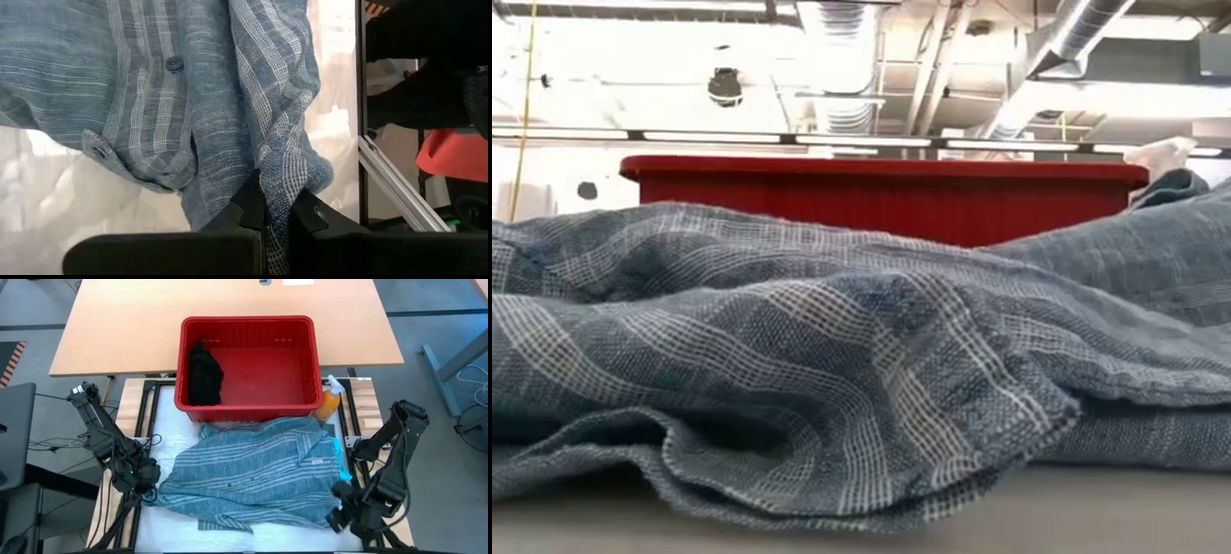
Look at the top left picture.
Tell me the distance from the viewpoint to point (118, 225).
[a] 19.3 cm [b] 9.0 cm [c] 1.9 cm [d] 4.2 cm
a
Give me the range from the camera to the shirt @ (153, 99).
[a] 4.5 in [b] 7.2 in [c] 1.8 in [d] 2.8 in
b
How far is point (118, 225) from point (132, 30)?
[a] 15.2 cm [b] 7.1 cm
a
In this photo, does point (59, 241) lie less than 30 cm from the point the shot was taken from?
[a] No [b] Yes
b
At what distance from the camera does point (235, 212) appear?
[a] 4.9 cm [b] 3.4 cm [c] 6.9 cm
c
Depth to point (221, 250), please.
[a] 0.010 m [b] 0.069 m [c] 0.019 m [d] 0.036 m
d
